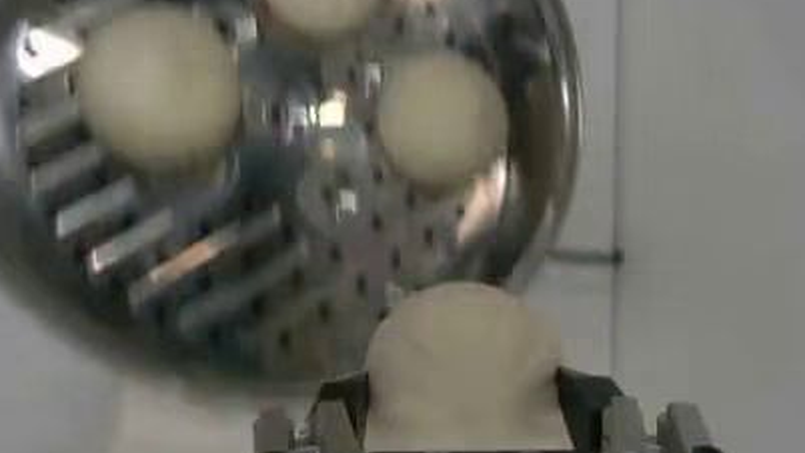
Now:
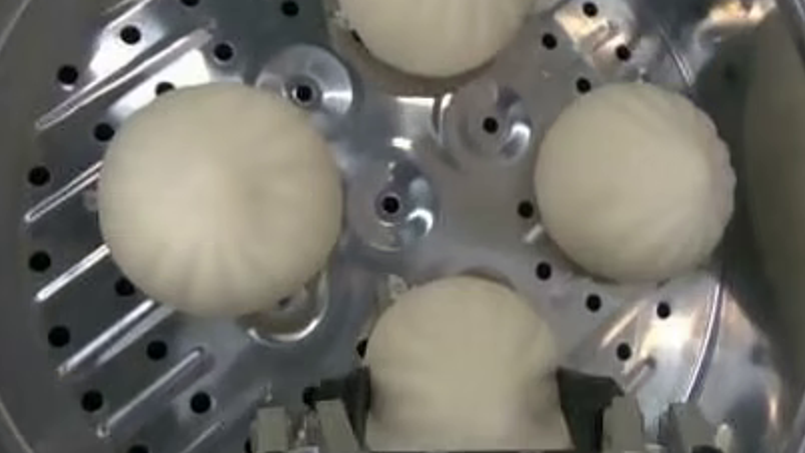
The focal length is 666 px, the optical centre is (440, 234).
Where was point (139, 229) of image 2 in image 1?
[105, 91]
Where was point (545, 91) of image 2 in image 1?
[395, 56]
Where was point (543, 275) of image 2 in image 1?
[381, 179]
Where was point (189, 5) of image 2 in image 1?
out of view
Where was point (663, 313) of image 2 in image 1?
[463, 215]
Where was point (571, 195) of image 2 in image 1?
[399, 118]
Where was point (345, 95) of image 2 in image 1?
[253, 38]
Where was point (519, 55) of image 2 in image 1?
[379, 30]
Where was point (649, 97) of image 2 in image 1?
[452, 57]
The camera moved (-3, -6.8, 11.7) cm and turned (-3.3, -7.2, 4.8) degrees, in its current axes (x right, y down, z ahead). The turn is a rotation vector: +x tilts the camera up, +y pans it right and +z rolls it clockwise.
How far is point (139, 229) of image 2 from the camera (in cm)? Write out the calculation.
Same point in image 1: (105, 91)
Lens distortion: small
Corrected for the turn = (105, 91) rotated by (3.3, 7.2, -4.8) degrees = (189, 83)
Shift in y = 83 − 229 = -146 px
Pixels from centre = 83 − 234 = -151 px
Depth = (focal length × move down − pixels from centre × move ahead) ÷ shift = (666 × (-6.8) − (-151) × 11.7) ÷ (-146) = (-4528.8 − (-1766.7)) ÷ (-146) = -2762.1 ÷ (-146) = 18.9 cm
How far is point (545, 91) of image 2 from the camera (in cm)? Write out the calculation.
Same point in image 1: (395, 56)
Lens distortion: small
Corrected for the turn = (395, 56) rotated by (3.3, 7.2, -4.8) degrees = (462, 16)
Shift in x = 462 − 545 = -83 px
Pixels from centre = 462 − 440 = 22 px
Depth = (focal length × move right − pixels from centre × move ahead) ÷ shift = (666 × (-3) − 22 × 11.7) ÷ (-83) = (-1998 − 257.4) ÷ (-83) = -2255.4 ÷ (-83) = 27.2 cm
